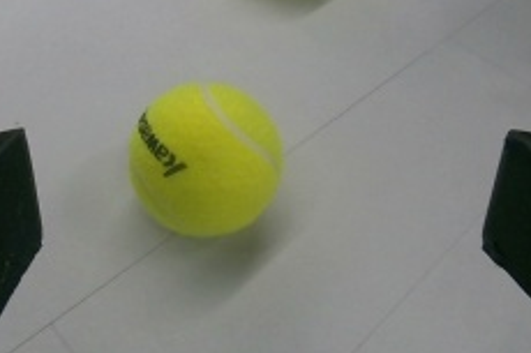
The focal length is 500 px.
What does the tennis ball seen at (204, 144) measure across (cm)? No need to be exact.
Approx. 6 centimetres.
depth of the tennis ball seen at (204, 144)
Give it in cm. No need to be exact.
Approx. 19 centimetres.
